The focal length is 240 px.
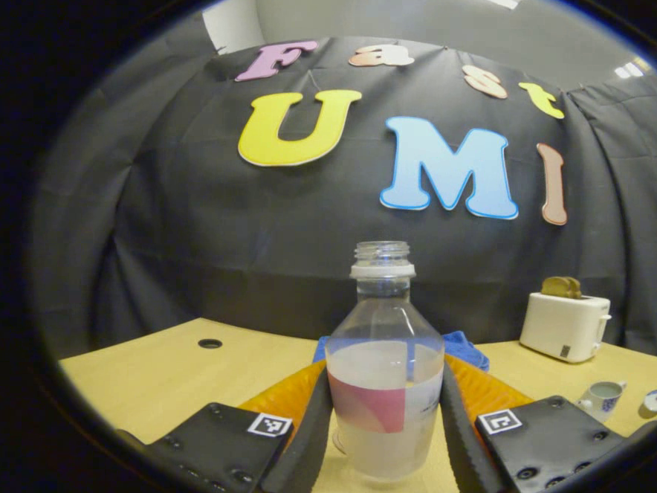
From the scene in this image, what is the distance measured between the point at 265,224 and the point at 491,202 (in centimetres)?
58.8

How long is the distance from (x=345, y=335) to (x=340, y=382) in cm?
2.6

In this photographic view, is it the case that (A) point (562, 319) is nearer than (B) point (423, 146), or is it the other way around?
(A) point (562, 319)

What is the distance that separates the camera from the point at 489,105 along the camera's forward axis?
0.536 meters

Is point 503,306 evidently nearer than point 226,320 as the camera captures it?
Yes

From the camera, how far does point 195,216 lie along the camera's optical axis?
0.610 meters

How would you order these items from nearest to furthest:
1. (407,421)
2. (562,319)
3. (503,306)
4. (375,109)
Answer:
(407,421)
(562,319)
(503,306)
(375,109)

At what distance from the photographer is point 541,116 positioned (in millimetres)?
511

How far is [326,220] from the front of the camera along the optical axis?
1.840 feet

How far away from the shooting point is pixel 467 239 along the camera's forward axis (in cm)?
51.0

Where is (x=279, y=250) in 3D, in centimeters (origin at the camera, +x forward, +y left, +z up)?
(57.0, 11.9, -1.0)

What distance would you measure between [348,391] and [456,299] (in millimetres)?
521

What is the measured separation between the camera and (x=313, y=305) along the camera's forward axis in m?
0.559

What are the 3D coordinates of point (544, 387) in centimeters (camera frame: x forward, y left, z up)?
(21.3, -36.4, -29.2)

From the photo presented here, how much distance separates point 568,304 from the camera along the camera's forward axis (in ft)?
0.998

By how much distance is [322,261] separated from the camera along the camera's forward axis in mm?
555

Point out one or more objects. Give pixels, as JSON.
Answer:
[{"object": "teapot", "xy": [601, 398]}, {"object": "lid", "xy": [651, 405]}]

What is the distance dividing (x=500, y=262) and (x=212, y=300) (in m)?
0.790
